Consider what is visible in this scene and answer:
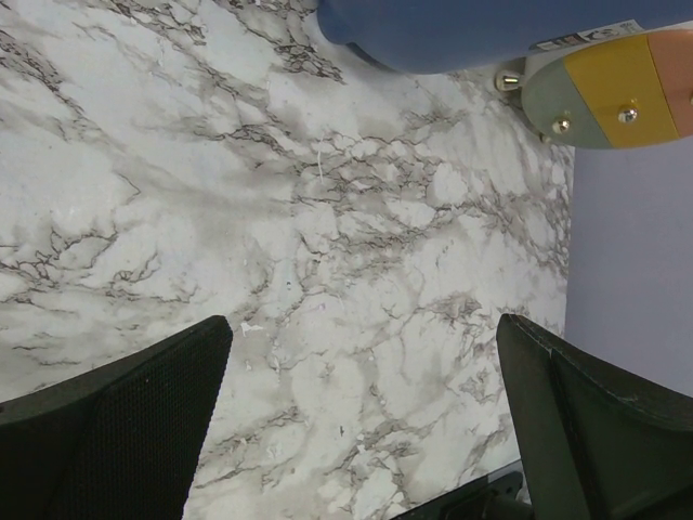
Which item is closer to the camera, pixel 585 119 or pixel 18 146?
pixel 18 146

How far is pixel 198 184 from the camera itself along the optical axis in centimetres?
29.8

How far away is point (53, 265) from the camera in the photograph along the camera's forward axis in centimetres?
24.3

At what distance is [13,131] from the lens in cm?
23.2

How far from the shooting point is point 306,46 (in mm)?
357

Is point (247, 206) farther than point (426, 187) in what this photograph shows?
No

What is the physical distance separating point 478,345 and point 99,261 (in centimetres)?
42.2

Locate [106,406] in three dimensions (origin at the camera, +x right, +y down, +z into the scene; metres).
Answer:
(-0.042, 0.026, 0.086)

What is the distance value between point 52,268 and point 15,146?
0.059m

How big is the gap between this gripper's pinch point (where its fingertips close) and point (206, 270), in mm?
179

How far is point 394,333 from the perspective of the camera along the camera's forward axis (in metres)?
0.436

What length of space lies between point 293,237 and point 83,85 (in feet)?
0.513

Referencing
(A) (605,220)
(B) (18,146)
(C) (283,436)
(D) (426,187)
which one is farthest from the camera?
(A) (605,220)

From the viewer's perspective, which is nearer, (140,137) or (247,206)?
(140,137)

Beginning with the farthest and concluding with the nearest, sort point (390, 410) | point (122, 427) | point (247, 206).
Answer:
1. point (390, 410)
2. point (247, 206)
3. point (122, 427)

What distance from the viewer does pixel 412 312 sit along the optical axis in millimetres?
454

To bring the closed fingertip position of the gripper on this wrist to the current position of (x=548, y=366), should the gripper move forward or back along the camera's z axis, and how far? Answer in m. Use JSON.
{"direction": "back", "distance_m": 0.046}

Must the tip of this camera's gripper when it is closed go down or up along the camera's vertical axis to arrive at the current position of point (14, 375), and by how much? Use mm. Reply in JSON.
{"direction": "down", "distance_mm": 34}

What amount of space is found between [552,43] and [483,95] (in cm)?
25.3

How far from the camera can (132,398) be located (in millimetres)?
95

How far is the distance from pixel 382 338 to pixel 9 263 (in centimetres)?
28.0

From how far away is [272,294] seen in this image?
0.337 metres

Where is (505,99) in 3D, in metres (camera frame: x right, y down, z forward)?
(0.205, -0.207, 0.592)

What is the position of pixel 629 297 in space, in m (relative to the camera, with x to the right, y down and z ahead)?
(0.466, 0.061, 0.731)

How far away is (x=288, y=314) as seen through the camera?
1.142 feet

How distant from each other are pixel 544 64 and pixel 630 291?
0.430 m

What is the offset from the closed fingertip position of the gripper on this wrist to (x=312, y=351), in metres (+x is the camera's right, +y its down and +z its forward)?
(-0.031, 0.050, 0.215)
